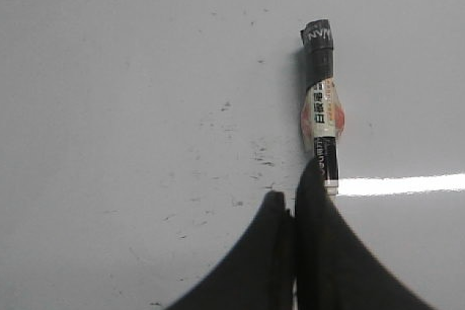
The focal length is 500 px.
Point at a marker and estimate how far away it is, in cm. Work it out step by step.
Pixel: (321, 118)
Edges: (303, 107), (340, 107)
Size in the image = 340 - 303 = 37 px
Actual size ≈ 2.5 cm
Depth = focal length * actual size / size in the image = 500 * 2.5 / 37 = 33.8 cm
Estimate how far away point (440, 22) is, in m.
0.359
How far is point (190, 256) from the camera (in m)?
0.327
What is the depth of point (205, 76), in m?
0.351
